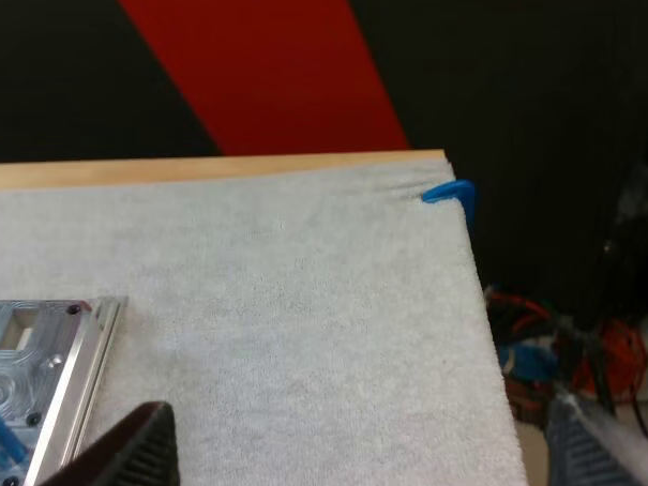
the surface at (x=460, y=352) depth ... 54.2 cm
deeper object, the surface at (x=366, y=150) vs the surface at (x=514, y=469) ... The surface at (x=366, y=150)
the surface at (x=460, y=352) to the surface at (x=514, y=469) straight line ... 10.5 cm
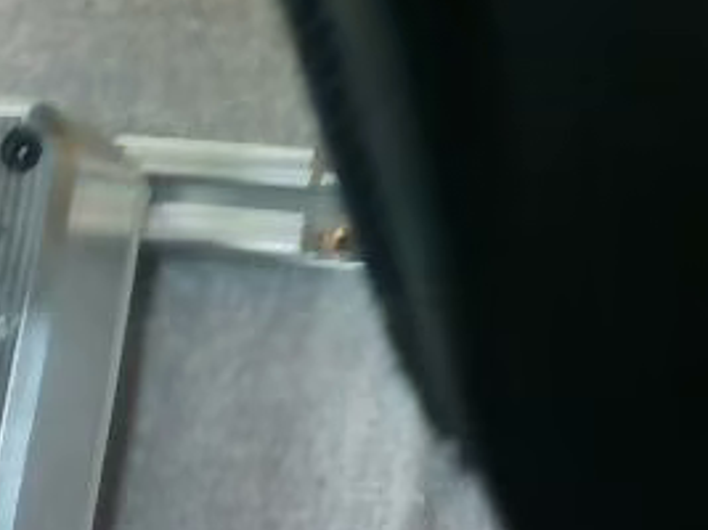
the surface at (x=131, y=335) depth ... 40.5 cm
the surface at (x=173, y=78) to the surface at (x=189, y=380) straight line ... 7.7 cm
